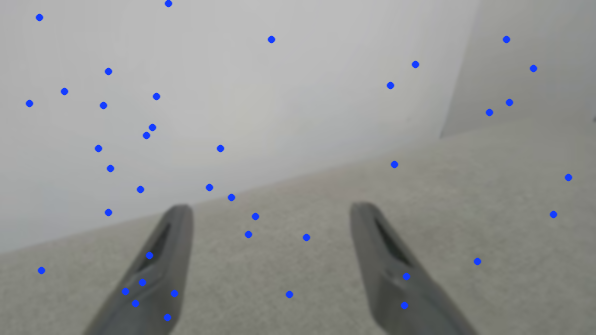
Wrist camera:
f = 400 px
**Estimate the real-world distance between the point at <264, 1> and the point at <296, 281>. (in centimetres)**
Just about 28.4 cm.

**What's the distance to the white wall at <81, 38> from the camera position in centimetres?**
Close to 30.0 cm.

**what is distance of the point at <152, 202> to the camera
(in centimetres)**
That's 40.5 cm.

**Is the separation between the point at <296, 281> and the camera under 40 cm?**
yes

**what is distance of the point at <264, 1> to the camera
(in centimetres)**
It's roughly 38.9 cm from the lens.

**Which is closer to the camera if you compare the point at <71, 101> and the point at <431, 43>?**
The point at <71, 101> is in front.

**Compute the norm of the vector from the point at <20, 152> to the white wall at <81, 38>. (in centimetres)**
Around 10.6 cm.

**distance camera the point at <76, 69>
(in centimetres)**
Somewhere near 30.8 cm.

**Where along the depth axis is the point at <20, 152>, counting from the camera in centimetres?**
Close to 30.8 cm.

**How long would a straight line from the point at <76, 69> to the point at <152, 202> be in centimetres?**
They're about 15.3 cm apart.

